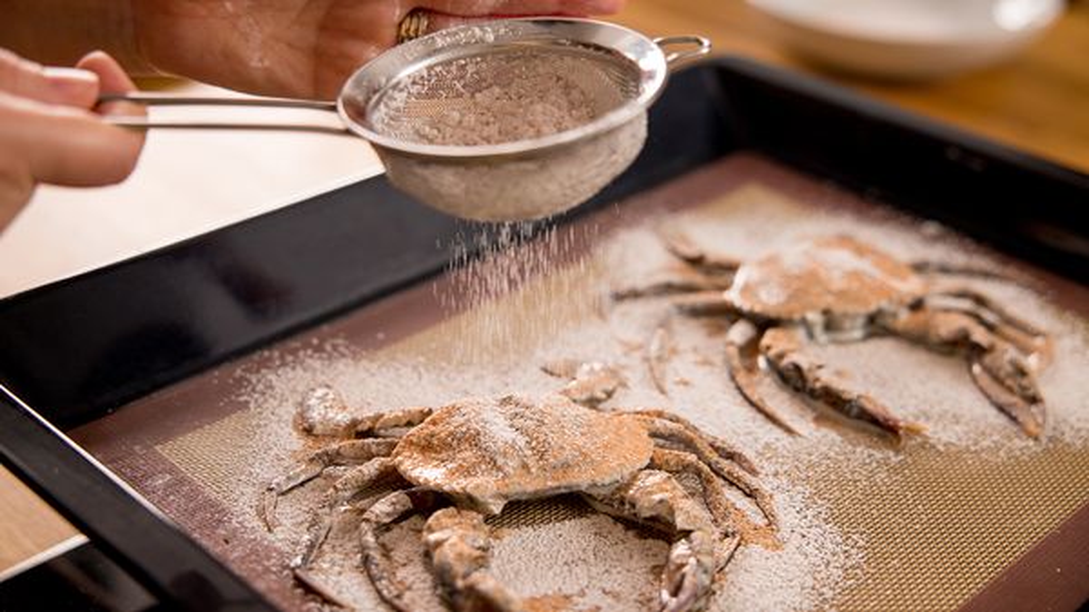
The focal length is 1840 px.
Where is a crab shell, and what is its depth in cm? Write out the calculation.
Pixel: (519, 451)
Edges: (392, 456), (652, 444)
Size in the image = √((652 − 392)² + (456 − 444)²) = 260 px
Real size ≈ 6.4 cm
Depth = focal length × real size ÷ size in the image = 1840 × 6.4 ÷ 260 = 45.3 cm
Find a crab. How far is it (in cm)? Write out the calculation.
Pixel: (853, 315)
Edges: (614, 293), (1046, 358)
Size in the image = √((1046 − 614)² + (358 − 293)²) = 437 px
Real size ≈ 12.8 cm
Depth = focal length × real size ÷ size in the image = 1840 × 12.8 ÷ 437 = 53.9 cm
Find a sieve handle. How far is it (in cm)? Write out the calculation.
Pixel: (220, 102)
Edges: (98, 102), (349, 131)
Size in the image = √((349 − 98)² + (131 − 102)²) = 253 px
Real size ≈ 5.8 cm
Depth = focal length × real size ÷ size in the image = 1840 × 5.8 ÷ 253 = 42.2 cm
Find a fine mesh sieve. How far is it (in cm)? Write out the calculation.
Pixel: (496, 111)
Edges: (115, 122), (708, 46)
Size in the image = √((708 − 115)² + (122 − 46)²) = 598 px
Real size ≈ 15.2 cm
Depth = focal length × real size ÷ size in the image = 1840 × 15.2 ÷ 598 = 46.8 cm
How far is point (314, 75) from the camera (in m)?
0.528
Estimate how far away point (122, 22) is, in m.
0.528
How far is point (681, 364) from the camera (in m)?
0.532
